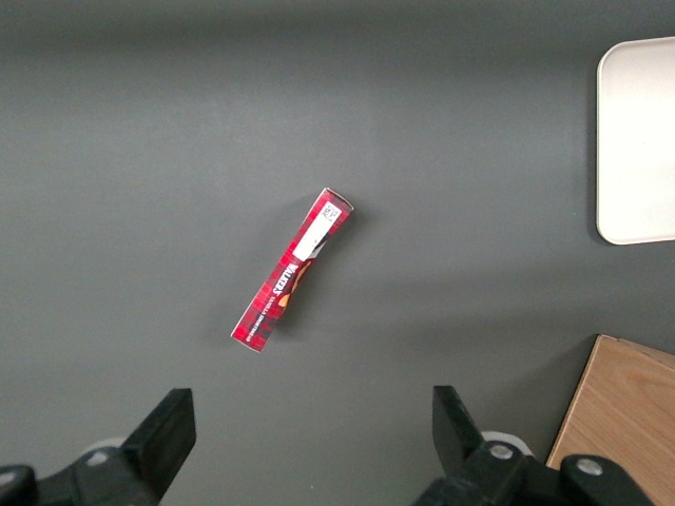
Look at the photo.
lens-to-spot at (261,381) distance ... 0.589 m
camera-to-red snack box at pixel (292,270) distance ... 0.498 m
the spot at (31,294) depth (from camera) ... 0.563 m
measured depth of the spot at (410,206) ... 0.553 m
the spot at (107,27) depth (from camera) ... 0.515 m
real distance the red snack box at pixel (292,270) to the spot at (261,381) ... 0.195 m
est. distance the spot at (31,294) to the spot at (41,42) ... 0.330 m
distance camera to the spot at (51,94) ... 0.525 m
